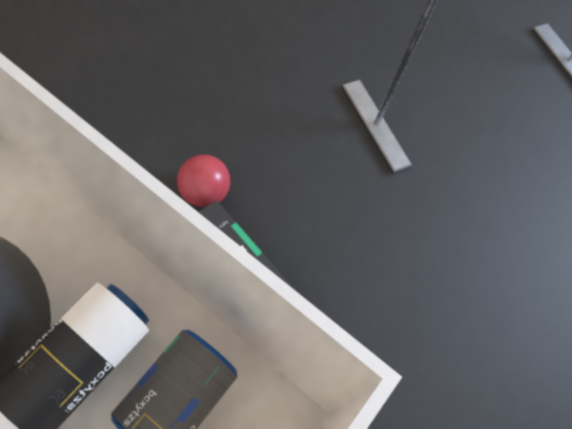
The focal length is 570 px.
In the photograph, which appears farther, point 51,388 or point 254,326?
point 254,326

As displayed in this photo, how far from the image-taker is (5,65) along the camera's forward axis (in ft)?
1.766

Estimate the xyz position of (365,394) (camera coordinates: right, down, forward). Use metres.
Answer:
(0.067, 0.152, 0.482)

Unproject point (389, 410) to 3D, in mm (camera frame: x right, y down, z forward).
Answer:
(119, 226, 660)

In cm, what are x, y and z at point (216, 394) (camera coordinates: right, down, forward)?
(-6.7, 17.4, 54.9)

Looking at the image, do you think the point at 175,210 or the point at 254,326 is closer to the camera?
the point at 175,210

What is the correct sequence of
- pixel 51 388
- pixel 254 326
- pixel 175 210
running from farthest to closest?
pixel 254 326 > pixel 175 210 > pixel 51 388

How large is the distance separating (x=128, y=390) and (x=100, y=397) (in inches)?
1.20

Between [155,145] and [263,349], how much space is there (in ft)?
1.051

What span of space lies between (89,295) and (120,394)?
21.2cm

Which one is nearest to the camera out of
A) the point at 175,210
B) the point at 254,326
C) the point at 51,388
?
the point at 51,388

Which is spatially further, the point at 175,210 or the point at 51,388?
the point at 175,210

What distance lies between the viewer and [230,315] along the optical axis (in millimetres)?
629

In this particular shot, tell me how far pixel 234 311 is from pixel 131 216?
0.149 m

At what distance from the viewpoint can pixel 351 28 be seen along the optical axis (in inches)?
36.08

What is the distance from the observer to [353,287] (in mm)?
721

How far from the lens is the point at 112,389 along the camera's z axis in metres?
0.628

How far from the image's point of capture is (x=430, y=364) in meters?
0.690

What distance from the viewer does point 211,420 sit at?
627mm

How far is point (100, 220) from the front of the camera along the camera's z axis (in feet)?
2.343

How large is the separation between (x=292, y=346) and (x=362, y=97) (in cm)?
42.9

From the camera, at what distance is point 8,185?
71.9 centimetres

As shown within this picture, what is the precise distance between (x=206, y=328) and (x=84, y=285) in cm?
15.4
